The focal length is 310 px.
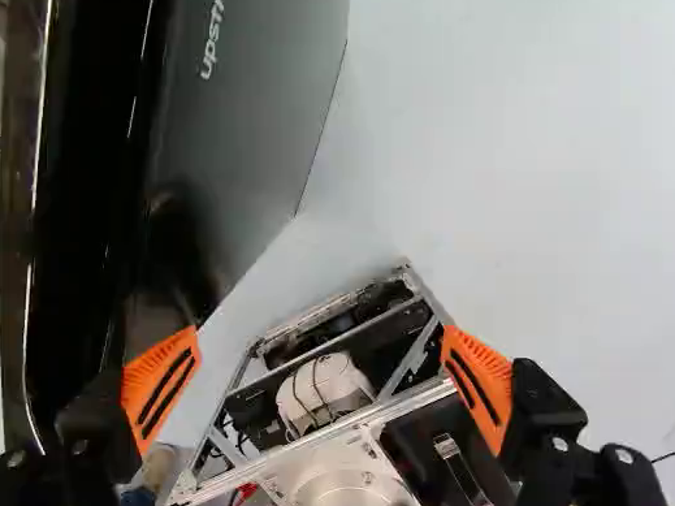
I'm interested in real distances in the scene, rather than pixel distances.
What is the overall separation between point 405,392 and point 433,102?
0.721 m

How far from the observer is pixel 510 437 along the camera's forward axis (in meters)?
0.117

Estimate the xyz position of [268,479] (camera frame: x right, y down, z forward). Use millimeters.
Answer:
(-98, 321, 420)

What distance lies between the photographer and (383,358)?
63.8 cm

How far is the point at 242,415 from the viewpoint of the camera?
641 millimetres

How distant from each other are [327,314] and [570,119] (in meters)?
0.823

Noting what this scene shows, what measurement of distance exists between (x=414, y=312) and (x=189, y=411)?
94.0cm

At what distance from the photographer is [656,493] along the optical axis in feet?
0.293

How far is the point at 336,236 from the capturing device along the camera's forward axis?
91.0 centimetres

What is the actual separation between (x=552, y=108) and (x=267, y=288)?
2.986 ft

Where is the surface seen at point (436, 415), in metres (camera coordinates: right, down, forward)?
(0.145, 0.240, 0.455)

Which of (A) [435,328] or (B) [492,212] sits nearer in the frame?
(A) [435,328]

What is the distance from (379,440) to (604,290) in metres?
0.914

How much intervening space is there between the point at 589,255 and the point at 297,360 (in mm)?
885

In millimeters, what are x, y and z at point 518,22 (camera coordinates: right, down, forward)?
(434, -554, 781)

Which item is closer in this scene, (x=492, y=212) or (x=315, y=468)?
(x=315, y=468)

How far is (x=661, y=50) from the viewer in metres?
0.791

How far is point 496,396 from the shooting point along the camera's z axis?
12.8 cm

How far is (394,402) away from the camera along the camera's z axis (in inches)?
16.37

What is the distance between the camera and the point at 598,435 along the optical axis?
1.083 metres

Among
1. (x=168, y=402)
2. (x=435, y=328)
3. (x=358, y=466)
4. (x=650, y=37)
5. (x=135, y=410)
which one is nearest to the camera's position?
(x=135, y=410)

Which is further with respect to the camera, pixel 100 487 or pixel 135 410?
pixel 135 410

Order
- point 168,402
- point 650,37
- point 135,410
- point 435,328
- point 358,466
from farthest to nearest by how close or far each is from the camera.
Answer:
point 650,37 → point 435,328 → point 358,466 → point 168,402 → point 135,410
